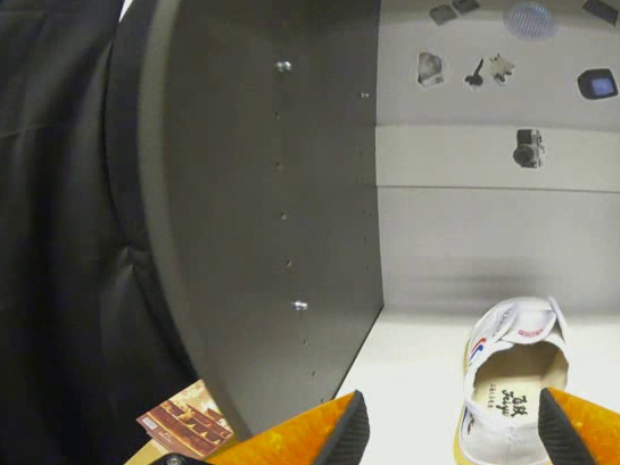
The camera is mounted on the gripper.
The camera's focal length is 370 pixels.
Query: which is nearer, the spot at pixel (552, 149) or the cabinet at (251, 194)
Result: The cabinet at (251, 194), by the look of it.
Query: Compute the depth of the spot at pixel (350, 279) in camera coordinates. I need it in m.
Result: Looks like 0.330 m.
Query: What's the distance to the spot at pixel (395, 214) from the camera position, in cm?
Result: About 40.1 cm from the camera.
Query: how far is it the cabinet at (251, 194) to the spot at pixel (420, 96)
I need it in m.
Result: About 0.262 m, straight-line.
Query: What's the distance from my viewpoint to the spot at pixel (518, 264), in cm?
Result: Approximately 35.6 cm.
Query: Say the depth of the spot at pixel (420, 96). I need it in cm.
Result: Close to 36.1 cm.
